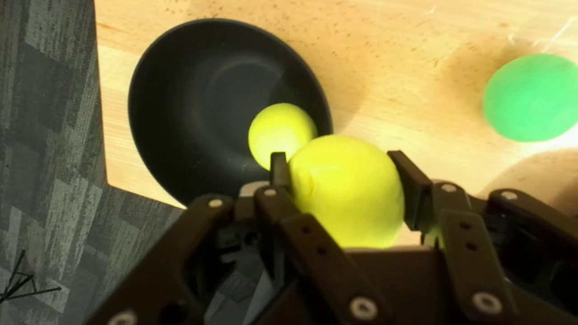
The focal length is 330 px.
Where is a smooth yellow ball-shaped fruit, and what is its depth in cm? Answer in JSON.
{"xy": [348, 190], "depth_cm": 13.4}
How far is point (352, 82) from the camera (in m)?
0.29
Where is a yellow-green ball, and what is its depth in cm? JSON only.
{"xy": [282, 130], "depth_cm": 25.6}
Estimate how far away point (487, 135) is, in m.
0.28
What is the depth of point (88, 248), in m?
1.64
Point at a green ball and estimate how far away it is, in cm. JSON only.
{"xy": [530, 95], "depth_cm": 20.9}
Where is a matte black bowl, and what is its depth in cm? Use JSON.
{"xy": [219, 70], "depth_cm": 30.9}
